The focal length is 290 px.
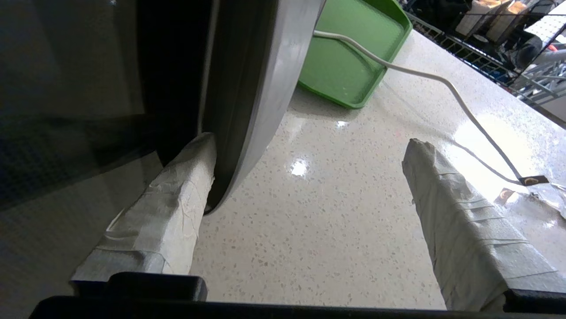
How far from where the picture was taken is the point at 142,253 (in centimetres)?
7.0

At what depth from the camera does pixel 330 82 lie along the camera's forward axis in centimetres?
40.0

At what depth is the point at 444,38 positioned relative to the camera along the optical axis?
3.047 ft

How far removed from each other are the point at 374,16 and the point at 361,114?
0.282 metres

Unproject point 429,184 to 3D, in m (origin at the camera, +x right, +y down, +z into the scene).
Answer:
(0.053, 0.009, 0.103)

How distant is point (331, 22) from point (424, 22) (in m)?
0.624

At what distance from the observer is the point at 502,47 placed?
89.6cm

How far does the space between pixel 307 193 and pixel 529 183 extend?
35.8 centimetres

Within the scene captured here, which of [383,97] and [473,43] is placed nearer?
[383,97]

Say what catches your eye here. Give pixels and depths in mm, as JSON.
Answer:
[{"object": "green tray", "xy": [353, 58], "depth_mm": 452}]

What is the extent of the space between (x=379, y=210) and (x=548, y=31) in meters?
0.971

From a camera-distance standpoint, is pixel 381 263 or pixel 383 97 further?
pixel 383 97

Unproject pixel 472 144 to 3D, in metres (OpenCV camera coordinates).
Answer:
(0.295, -0.024, 0.441)

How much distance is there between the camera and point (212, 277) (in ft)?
0.722

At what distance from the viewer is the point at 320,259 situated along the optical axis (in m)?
0.256

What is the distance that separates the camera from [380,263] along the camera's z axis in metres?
0.274

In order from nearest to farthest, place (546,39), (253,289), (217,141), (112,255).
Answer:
(112,255)
(217,141)
(253,289)
(546,39)

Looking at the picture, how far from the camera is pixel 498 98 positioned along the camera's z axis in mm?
556
